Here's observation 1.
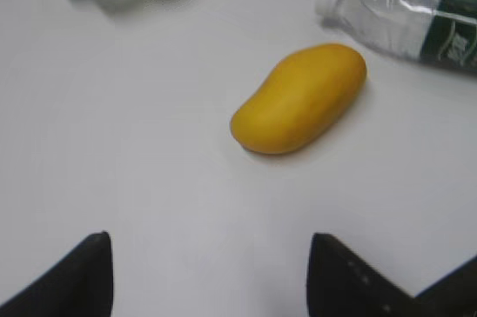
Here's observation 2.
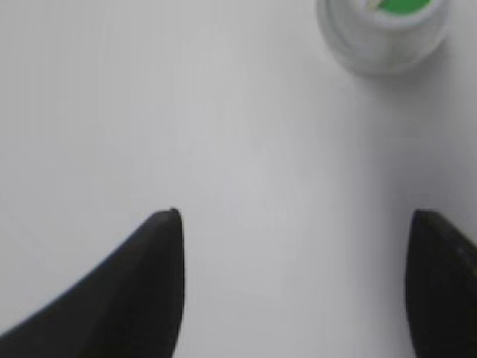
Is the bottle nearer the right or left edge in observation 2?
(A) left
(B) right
B
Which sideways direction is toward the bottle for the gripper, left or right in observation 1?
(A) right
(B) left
A
